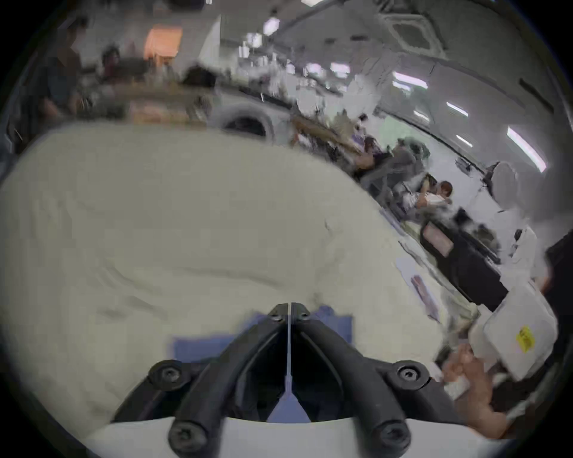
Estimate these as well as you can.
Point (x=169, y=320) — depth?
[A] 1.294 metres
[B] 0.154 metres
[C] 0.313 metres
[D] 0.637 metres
[B]

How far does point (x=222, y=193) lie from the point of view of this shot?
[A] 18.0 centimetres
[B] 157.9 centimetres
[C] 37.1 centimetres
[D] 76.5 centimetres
[C]

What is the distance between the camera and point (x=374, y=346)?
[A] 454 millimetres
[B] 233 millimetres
[B]

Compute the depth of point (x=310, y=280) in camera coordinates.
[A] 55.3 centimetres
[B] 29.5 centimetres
[B]

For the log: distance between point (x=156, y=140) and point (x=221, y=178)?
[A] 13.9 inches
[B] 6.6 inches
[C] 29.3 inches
[A]

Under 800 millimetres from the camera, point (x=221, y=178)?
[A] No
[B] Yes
[B]

